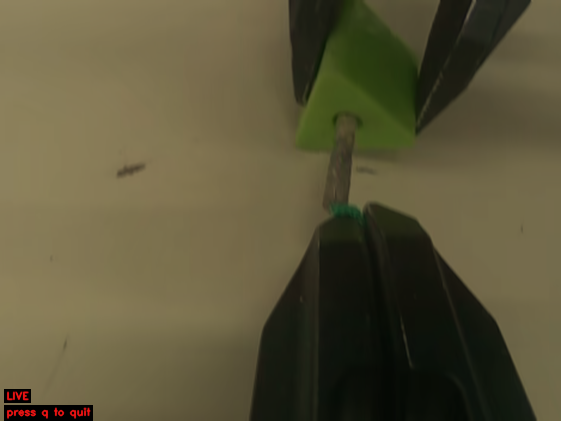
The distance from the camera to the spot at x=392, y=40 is 117 millimetres.
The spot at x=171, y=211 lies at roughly 124 millimetres from the camera.
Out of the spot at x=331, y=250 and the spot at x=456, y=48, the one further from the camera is the spot at x=456, y=48.
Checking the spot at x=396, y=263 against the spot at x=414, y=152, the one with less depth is the spot at x=396, y=263.
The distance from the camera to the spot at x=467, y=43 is 98 millimetres.
